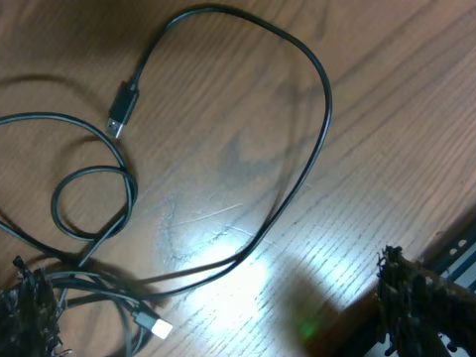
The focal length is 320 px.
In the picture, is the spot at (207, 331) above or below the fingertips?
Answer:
Below.
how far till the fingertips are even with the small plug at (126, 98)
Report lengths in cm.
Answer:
About 18.5 centimetres.
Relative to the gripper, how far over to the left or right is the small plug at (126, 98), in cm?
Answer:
Left 6.6 centimetres.
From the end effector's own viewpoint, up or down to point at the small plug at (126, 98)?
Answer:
Up.
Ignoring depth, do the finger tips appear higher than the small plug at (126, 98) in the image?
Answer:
No.
